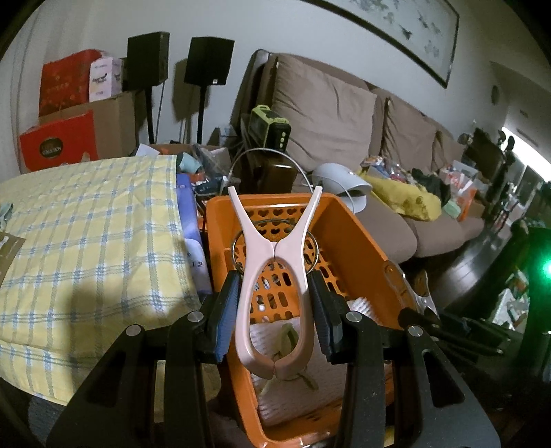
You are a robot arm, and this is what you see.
Check whether point [402, 111] lies at a greater depth than point [187, 237]. Reply YES or NO. YES
Which is nearest the camera out of point [164, 127] and point [137, 184]? Point [137, 184]
Which is further off, point [279, 384] or point [281, 334]? Point [281, 334]
How far back from the lens is point [104, 304]? No need to be exact. 12 centimetres
